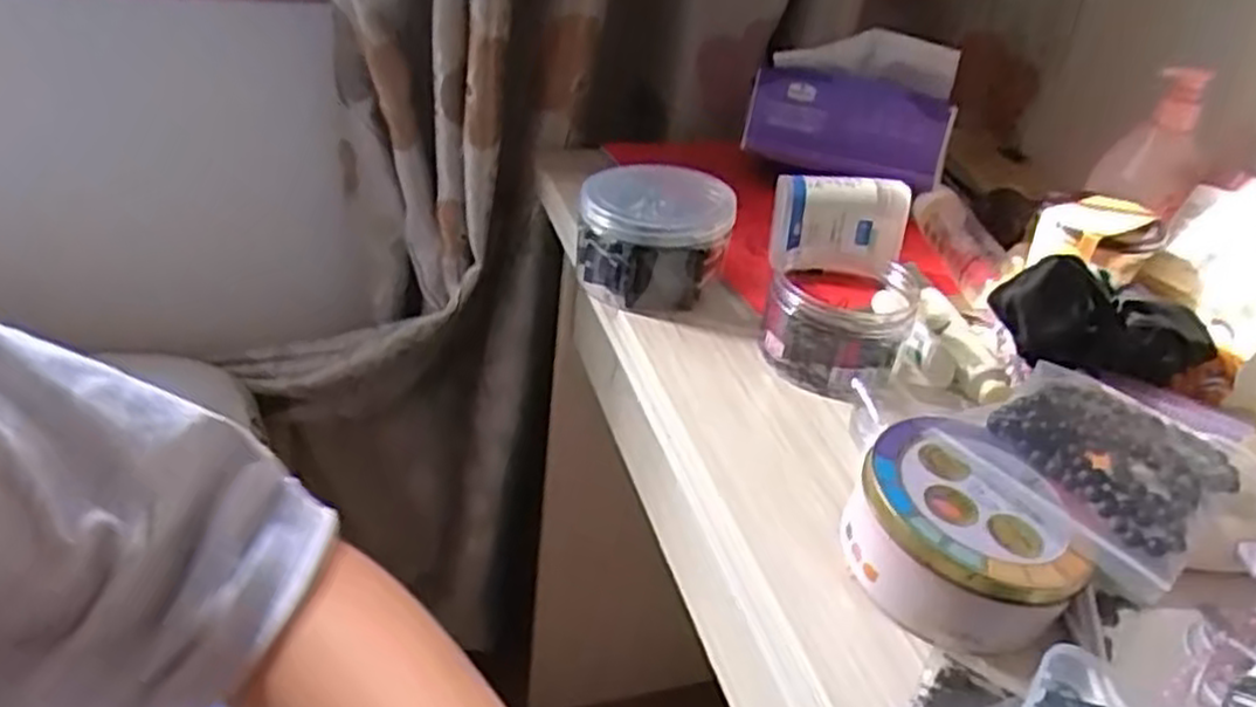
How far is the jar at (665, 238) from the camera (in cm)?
54.8
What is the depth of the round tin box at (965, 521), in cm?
36.5
